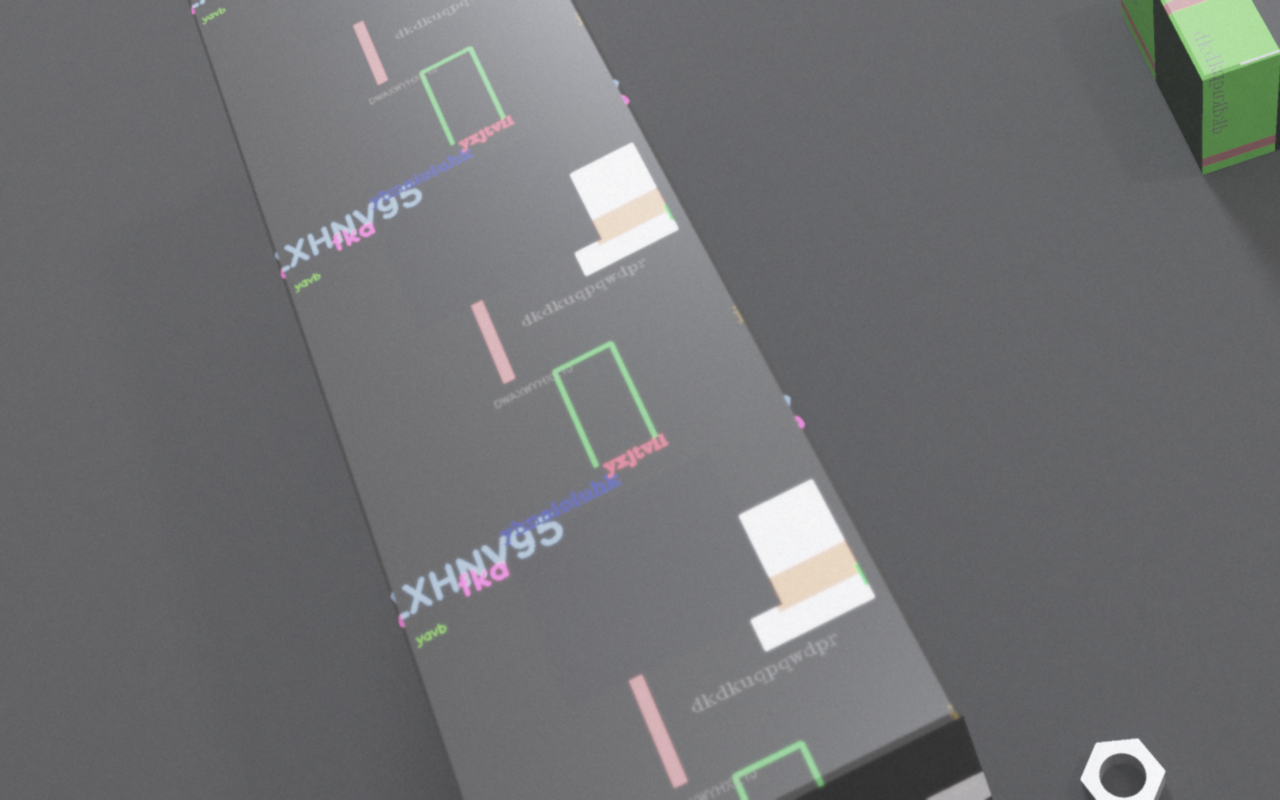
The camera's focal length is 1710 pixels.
How far are point 1246,678 and the nut located at 1117,756 from each other? Tell me briefly.
=> Somewhere around 37 mm.
From where this photo was taken, how far away is the nut located at 1117,756? Tell me briefly.
=> Approximately 392 mm.
What's the z-distance of point 1278,82 from the camera? Answer in a sentence.
=> That's 441 mm.
closest to cam between point 1234,128 and point 253,18? Tell me briefly.
=> Going with point 253,18.
